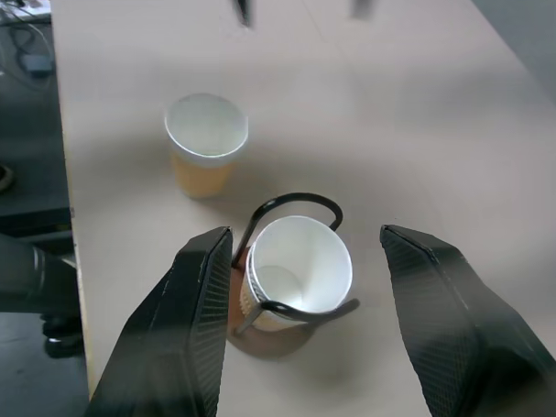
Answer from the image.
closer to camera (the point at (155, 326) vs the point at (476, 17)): The point at (155, 326)
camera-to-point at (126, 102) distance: 407 mm
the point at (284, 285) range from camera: 311 mm
